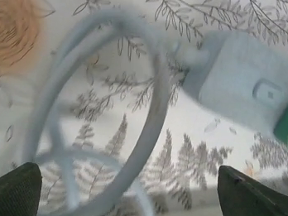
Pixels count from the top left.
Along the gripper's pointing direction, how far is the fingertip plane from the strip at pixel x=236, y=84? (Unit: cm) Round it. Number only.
5
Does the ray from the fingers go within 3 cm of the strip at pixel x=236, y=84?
No.
